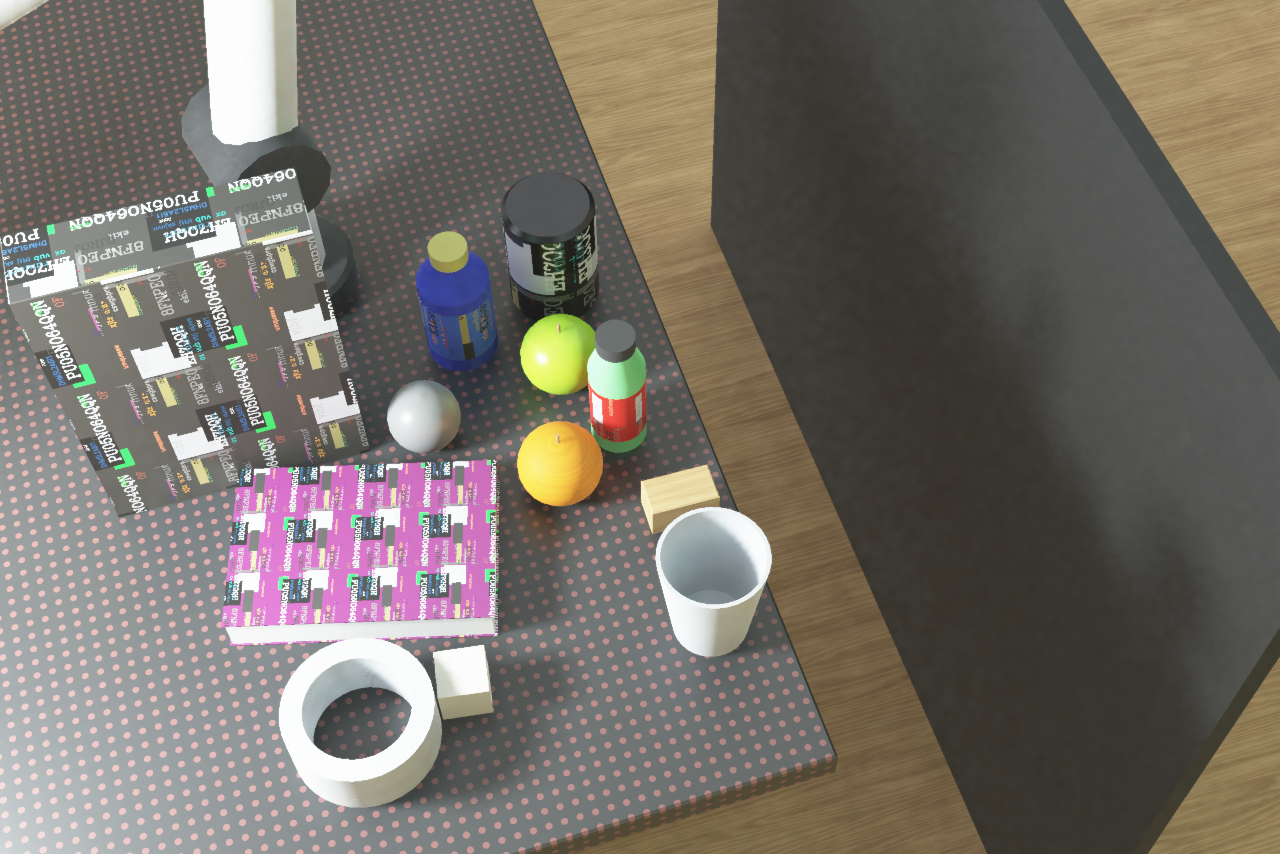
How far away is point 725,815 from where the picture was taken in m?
2.14

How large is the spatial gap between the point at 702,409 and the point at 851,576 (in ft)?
1.10

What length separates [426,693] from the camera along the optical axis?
1.19m

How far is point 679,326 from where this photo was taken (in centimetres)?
255.4

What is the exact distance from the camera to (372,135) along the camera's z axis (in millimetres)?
1546

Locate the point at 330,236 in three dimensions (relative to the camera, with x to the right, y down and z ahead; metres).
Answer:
(-0.257, -0.158, 1.436)

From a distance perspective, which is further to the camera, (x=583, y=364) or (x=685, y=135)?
(x=685, y=135)

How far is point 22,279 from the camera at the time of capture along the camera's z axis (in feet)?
3.66

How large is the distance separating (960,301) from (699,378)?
83.5 centimetres

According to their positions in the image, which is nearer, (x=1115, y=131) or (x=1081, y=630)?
(x=1115, y=131)

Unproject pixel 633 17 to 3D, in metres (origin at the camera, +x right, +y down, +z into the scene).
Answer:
(-0.011, -0.690, 2.914)

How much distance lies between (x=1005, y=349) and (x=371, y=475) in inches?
25.07

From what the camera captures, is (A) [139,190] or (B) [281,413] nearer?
(B) [281,413]

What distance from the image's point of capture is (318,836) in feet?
3.89

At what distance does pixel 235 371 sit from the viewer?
1229 mm

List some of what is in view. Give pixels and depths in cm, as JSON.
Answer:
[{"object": "bottle", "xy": [617, 388], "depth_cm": 128.4}]

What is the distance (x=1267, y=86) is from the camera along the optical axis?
280.8cm

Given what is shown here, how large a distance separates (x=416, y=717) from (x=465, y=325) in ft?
1.07
